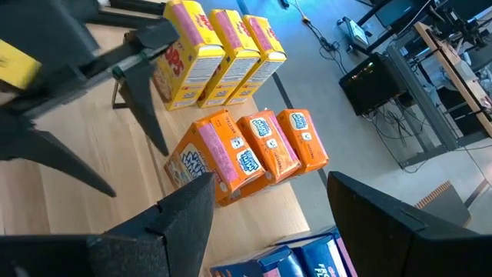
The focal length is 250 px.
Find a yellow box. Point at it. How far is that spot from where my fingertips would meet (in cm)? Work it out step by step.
Where the fingertips would meet: at (274, 180), depth: about 10.9 cm
Yellow box: at (274, 57), depth: about 32.8 cm
Ahead = object depth - fingertip depth = 32.8 - 10.9 = 21.9 cm
Right of the fingertips: about 2.0 cm
Down from the fingertips: about -12.5 cm
Distance = sqrt(ahead^2 + right^2 + down^2) = sqrt(21.9^2 + 2.0^2 + (-12.5)^2) = 25.3 cm
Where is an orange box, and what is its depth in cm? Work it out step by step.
Position in the image: (212, 150)
Edges: (189, 128), (229, 194)
Size in the image = sqrt((229 - 189)^2 + (194 - 128)^2) = 77 px
Actual size: about 7.2 cm
Depth = focal length * actual size / size in the image = 250 * 7.2 / 77 = 23.4 cm
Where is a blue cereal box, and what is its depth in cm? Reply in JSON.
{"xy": [272, 261], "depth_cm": 19.6}
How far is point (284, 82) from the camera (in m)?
2.288
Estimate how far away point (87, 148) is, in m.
0.409
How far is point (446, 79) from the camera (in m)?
2.495
